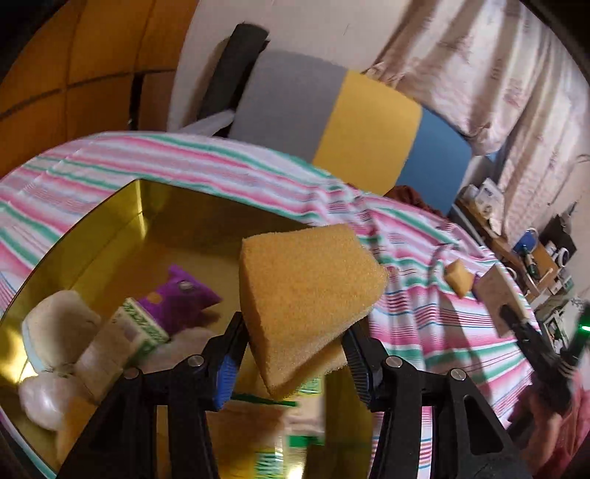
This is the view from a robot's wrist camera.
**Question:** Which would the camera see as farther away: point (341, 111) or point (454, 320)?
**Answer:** Point (341, 111), I'd say.

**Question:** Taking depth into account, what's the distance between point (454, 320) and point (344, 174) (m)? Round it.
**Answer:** That's roughly 0.77 m.

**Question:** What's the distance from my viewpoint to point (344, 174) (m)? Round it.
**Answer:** About 0.90 m from the camera.

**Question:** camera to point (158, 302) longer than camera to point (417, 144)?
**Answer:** no

